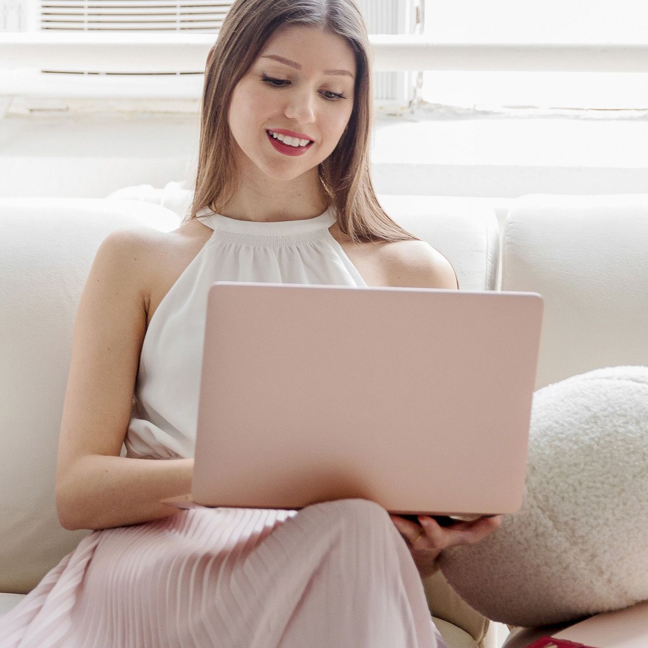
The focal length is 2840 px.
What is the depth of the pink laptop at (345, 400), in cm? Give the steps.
Endpoints: (199, 393), (530, 407)
Actual span ≈ 34.3 cm
Span in the image = √((530 - 199)² + (407 - 393)²) = 331 px
Distance = focal length × actual span / span in the image = 2840 × 34.3 / 331 = 294.3 cm
